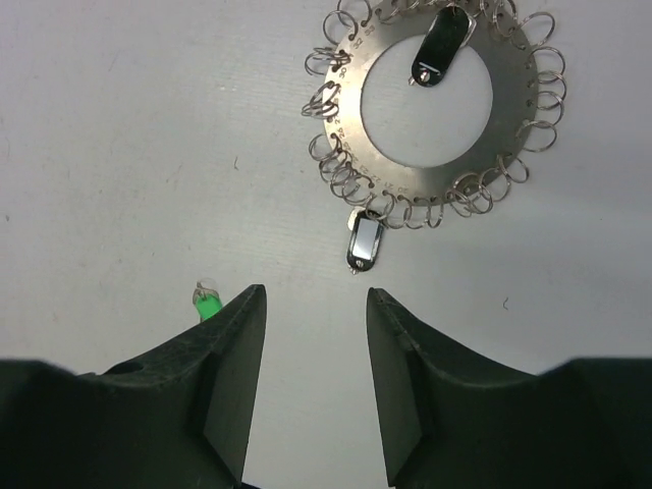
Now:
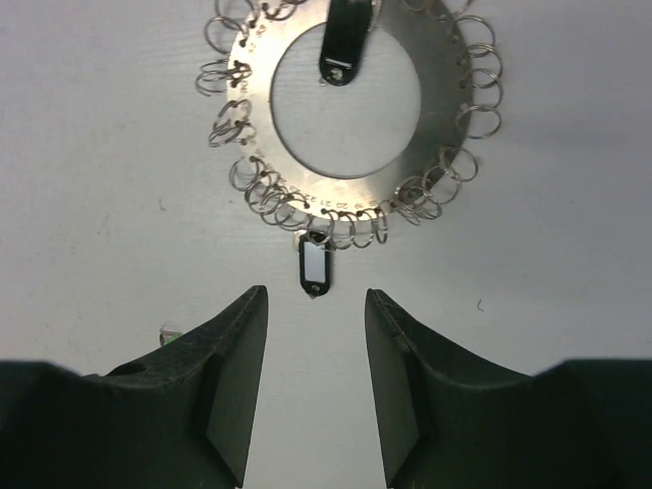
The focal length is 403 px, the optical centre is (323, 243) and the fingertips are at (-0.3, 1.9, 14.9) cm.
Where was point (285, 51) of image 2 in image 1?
[385, 50]
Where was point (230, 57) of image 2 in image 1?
[338, 46]
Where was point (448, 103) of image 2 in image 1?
[514, 116]
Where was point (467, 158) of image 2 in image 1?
[520, 166]
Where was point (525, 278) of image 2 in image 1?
[551, 283]
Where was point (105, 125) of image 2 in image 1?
[206, 85]
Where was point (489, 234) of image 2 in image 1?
[528, 236]
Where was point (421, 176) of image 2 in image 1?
[478, 175]
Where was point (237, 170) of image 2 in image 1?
[317, 143]
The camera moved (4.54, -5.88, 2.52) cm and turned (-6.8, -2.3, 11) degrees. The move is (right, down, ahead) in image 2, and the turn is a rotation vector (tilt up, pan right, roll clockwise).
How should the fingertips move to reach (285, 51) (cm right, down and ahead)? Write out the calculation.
Same point in image 1: (385, 50)
Lens distortion: small
Corrected for the turn = (385, 50) rotated by (6.8, 2.3, -11) degrees = (361, -24)
Parallax in x = 361 - 285 = 76 px
Pixels from centre = 361 - 323 = 38 px
Depth = (focal length * move right - pixels from centre * move ahead) / parallax = (403 * 4.54 - 38 * 2.52) / 76 = (1829.62 - 95.76) / 76 = 1733.86 / 76 = 22.8 cm
Right of the camera = (x - centre x) * depth / focal length = (285 - 323) * 22.8 / 403 = -2.1 cm
Down from the camera = (y - centre y) * depth / focal length = (51 - 243) * 22.8 / 403 = -10.9 cm
Offset = (right, down, depth) - fingertips = (-2.1, -10.9, 22.8) - (-0.3, 1.9, 14.9) = (-1.8, -12.8, 7.9) cm
Would the fingertips close on that exact spot? no
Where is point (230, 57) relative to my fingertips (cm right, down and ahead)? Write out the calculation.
Same point in image 1: (338, 46)
Lens distortion: small
Corrected for the turn = (338, 46) rotated by (6.8, 2.3, -11) degrees = (310, -18)
Parallax in x = 310 - 230 = 80 px
Pixels from centre = 310 - 323 = -13 px
Depth = (focal length * move right - pixels from centre * move ahead) / parallax = (403 * 4.54 - (-13) * 2.52) / 80 = (1829.62 - (-32.76)) / 80 = 1862.38 / 80 = 23.3 cm
Right of the camera = (x - centre x) * depth / focal length = (230 - 323) * 23.3 / 403 = -5.4 cm
Down from the camera = (y - centre y) * depth / focal length = (57 - 243) * 23.3 / 403 = -10.8 cm
Offset = (right, down, depth) - fingertips = (-5.4, -10.8, 23.3) - (-0.3, 1.9, 14.9) = (-5.1, -12.7, 8.4) cm
Would the fingertips close on that exact spot? no
